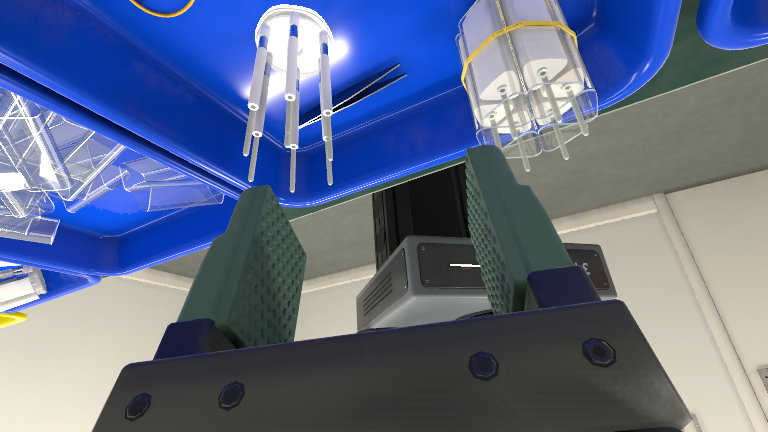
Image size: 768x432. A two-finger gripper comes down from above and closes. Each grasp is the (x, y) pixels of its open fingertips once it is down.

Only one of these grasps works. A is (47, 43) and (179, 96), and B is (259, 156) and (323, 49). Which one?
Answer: B

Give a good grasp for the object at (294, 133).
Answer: [[252, 52], [283, 157]]

